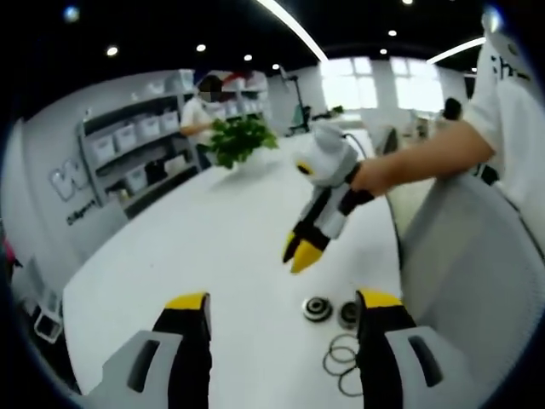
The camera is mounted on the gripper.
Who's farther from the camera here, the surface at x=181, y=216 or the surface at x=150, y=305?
surface at x=181, y=216
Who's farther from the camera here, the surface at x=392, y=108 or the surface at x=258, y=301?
surface at x=392, y=108
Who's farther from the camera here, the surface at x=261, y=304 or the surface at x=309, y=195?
surface at x=309, y=195
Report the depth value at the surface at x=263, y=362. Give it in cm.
18.2
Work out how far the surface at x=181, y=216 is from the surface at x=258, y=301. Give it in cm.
53.4
